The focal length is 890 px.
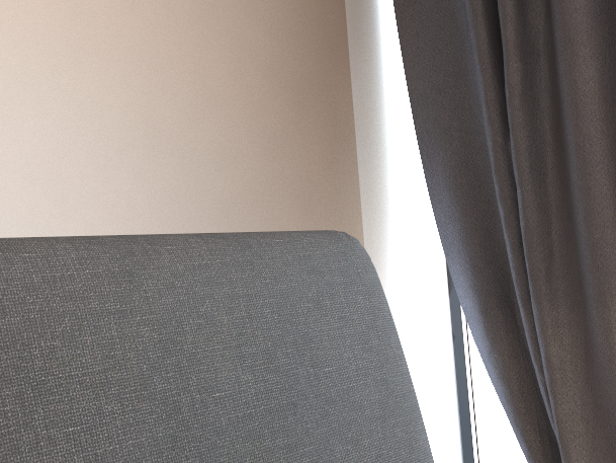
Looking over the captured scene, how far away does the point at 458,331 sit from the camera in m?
3.04

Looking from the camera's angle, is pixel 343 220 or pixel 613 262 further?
pixel 343 220

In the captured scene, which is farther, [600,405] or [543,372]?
[543,372]

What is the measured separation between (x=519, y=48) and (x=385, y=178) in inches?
22.7

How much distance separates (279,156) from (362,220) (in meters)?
0.41

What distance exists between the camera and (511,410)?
8.97 ft

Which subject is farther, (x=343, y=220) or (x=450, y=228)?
(x=450, y=228)

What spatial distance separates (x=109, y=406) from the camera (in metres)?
0.48

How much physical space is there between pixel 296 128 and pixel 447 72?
0.67 metres

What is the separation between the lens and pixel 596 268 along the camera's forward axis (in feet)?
7.79

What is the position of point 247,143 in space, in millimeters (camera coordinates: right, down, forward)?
(-159, -231, 2331)

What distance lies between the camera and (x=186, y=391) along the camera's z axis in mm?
518

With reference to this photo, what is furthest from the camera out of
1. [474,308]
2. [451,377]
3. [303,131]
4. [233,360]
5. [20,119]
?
[451,377]

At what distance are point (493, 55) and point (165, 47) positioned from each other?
1069mm

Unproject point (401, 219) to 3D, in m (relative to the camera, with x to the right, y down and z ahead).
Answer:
(0.30, -0.04, 2.87)

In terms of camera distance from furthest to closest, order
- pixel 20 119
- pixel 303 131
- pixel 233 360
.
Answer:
pixel 303 131 → pixel 20 119 → pixel 233 360

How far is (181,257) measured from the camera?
0.56 metres

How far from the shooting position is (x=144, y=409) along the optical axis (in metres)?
0.49

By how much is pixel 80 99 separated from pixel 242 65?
54 cm

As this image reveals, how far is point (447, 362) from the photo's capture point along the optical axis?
3.02 metres

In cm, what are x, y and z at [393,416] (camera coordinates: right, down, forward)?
(6, 13, 64)

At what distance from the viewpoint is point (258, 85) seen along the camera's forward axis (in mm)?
2386

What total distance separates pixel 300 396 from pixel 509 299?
7.55 ft
